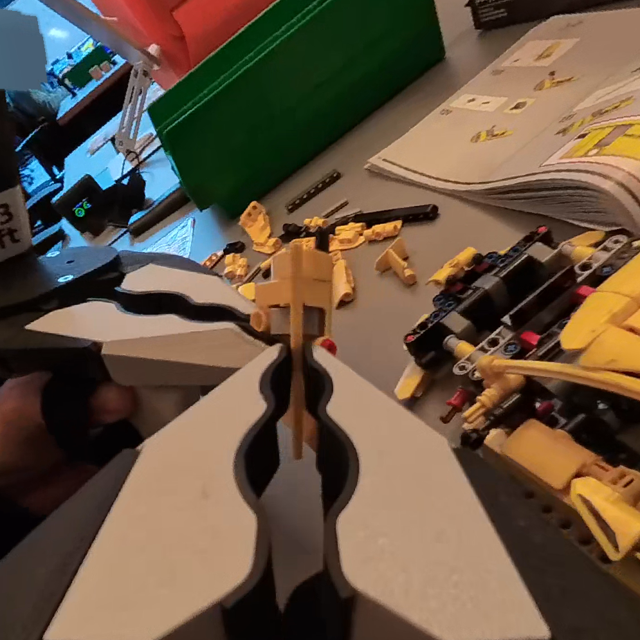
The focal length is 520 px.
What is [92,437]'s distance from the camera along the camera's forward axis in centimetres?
18.8

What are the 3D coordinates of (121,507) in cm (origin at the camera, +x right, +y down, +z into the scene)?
(-3.2, 3.1, 7.8)

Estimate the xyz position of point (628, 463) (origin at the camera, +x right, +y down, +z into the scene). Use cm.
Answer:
(9.0, 4.5, 15.0)

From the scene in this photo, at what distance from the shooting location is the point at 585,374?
0.454 ft

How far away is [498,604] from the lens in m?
0.06

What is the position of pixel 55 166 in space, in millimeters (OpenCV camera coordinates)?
(-1445, -773, 2951)

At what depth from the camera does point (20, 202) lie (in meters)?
0.23

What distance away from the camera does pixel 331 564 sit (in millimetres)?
69

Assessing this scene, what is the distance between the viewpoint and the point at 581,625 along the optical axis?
61 mm

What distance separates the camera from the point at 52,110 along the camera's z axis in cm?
294.6

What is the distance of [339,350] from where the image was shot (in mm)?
308

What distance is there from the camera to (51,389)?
0.596ft
